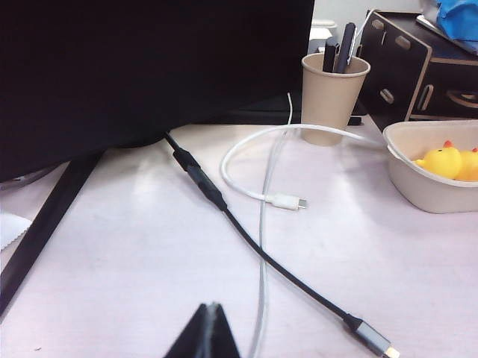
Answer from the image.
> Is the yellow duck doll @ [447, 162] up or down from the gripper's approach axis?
down
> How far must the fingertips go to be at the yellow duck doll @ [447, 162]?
0.32 metres
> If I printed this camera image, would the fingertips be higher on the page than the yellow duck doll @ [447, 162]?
no
